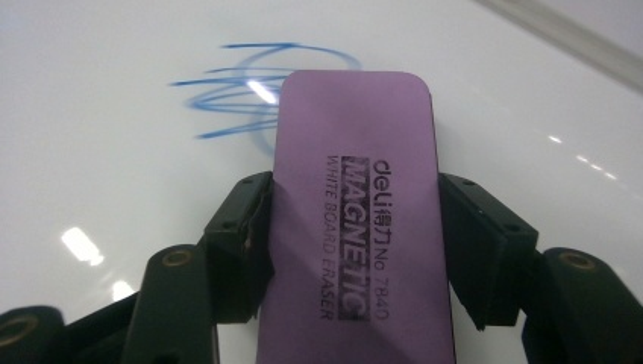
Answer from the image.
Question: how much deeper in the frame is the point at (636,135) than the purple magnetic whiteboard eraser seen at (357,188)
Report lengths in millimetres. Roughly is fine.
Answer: That's about 50 millimeters.

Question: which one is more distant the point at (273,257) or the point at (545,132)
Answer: It would be the point at (545,132).

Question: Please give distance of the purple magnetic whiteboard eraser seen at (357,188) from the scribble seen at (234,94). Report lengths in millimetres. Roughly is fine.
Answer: About 83 millimeters.

